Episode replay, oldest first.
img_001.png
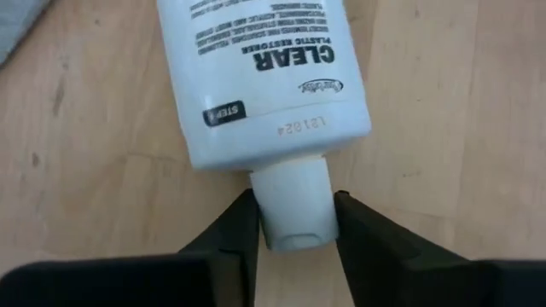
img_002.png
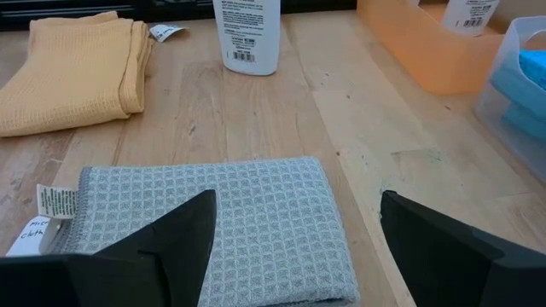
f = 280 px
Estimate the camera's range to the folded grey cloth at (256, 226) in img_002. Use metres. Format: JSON {"value_m": 0.172}
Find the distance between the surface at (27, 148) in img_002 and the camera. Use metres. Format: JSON {"value_m": 0.244}
